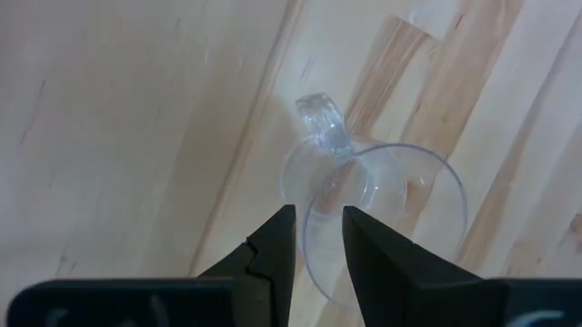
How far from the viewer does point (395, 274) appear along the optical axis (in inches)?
2.51

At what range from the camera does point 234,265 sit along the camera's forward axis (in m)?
0.06

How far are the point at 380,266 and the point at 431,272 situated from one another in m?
0.01

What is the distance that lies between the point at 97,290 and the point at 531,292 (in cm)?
5.2

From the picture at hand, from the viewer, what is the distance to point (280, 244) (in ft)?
0.24

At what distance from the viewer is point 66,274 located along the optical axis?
0.18 metres

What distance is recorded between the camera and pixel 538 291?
1.37 inches

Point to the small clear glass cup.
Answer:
[382, 209]

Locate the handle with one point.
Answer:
[324, 118]

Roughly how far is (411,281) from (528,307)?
2.3cm

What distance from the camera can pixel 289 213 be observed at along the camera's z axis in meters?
0.10

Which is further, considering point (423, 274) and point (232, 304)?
point (423, 274)

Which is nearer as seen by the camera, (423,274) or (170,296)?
(170,296)

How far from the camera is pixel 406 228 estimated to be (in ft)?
0.71

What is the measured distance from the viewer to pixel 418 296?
0.179 feet

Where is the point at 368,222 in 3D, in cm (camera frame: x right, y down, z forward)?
(2.2, 1.7, 8.8)

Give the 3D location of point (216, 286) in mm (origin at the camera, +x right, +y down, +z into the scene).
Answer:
(-9, 14, 35)
